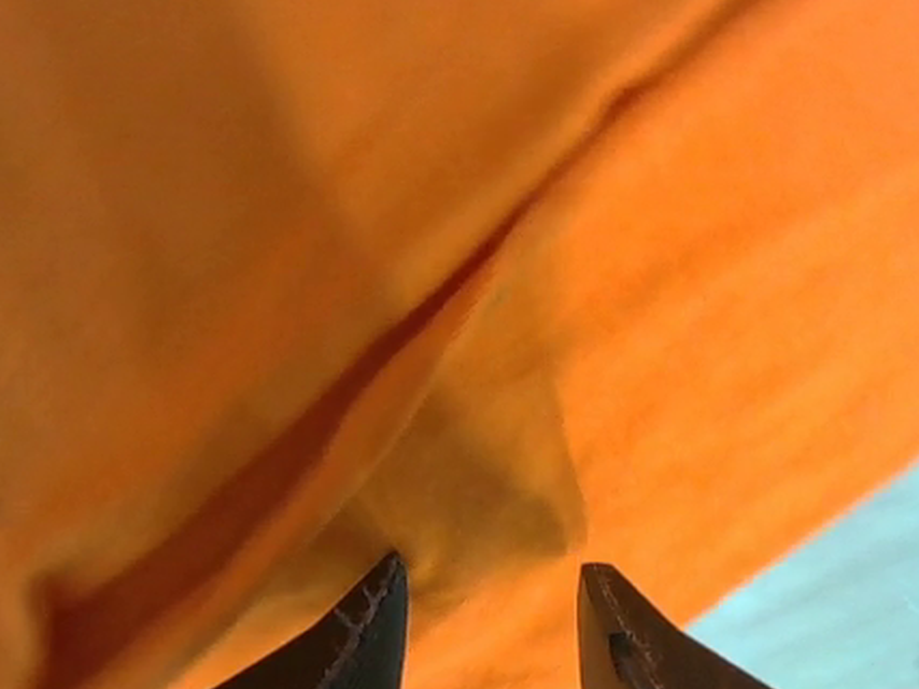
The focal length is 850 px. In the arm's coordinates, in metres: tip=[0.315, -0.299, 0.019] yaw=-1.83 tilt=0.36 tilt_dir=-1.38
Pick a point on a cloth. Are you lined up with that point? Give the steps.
Cloth: at (257, 265)
Going straight down, the gripper lands at: (484, 542)
Gap right in the picture ≈ -0.029 m
Gap up in the picture ≈ 0.059 m
Picture right, in the arm's axes = (cos(yaw), sin(yaw)) = (cos(-1.83), sin(-1.83)) = (-0.256, -0.967)
Picture up, in the arm's axes = (-sin(yaw), cos(yaw)) = (0.967, -0.256)
Move = gap right * picture right + gap up * picture up = -0.029 * (-0.256, -0.967) + 0.059 * (0.967, -0.256) = (0.064, 0.013) m
Target = tip + move = (0.315, -0.299) + (0.064, 0.013) = (0.379, -0.286) m
Length of the move = sqrt(0.064^2 + 0.013^2) = 0.065 m
Lined up (within 0.02 m)? 0.065 >= 0.02, so no
